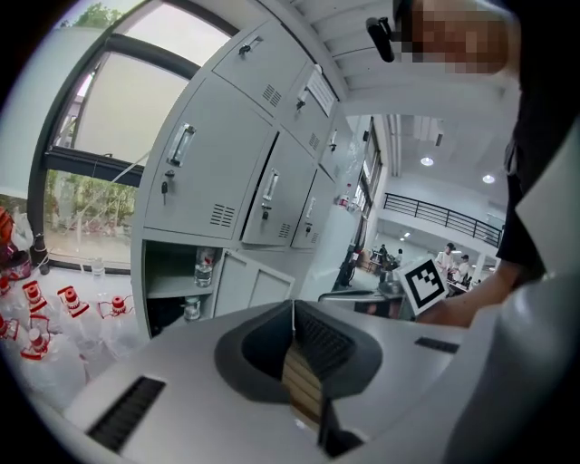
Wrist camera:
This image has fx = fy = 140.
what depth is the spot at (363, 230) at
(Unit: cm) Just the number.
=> 245.5
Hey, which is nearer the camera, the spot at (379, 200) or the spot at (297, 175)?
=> spot at (297, 175)
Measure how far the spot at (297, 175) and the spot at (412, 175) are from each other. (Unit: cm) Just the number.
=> 655.8
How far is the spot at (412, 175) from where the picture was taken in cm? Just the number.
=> 428.6
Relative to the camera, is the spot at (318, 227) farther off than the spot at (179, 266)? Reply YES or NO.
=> YES
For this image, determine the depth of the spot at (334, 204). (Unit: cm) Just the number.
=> 102.2
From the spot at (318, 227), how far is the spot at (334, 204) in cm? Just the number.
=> 30.7
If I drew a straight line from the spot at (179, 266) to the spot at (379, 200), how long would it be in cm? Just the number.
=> 579.8
